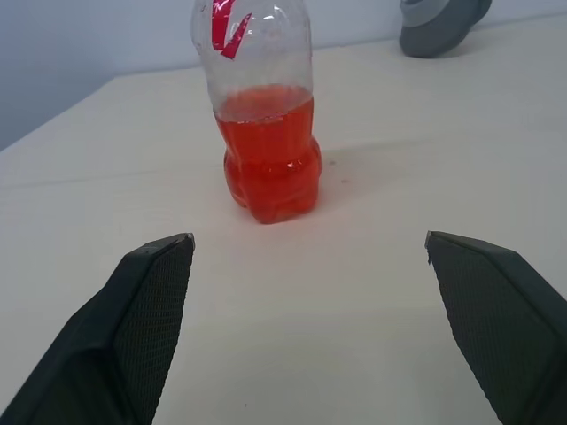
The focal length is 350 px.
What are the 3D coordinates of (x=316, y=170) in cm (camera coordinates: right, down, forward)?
(1.9, -2.6, 22.2)

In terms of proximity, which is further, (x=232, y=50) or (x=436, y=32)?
(x=436, y=32)

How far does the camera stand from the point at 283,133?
0.20 metres

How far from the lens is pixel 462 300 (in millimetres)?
84

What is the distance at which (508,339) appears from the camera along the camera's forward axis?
0.07 meters

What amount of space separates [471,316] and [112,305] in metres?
0.08

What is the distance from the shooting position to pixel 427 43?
1.480 feet

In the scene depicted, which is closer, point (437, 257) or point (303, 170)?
point (437, 257)

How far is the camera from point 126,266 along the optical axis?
72 mm

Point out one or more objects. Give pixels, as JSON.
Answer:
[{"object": "bottle", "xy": [262, 114]}]

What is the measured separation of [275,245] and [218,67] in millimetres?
106

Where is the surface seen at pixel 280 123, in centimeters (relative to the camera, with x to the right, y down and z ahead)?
(-0.3, -4.8, 19.2)

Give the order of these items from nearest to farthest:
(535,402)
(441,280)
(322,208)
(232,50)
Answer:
(535,402), (441,280), (232,50), (322,208)

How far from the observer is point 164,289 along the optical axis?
0.256 feet

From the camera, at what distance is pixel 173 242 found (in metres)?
0.09

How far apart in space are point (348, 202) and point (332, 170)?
0.134 feet

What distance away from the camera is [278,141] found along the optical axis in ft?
0.65
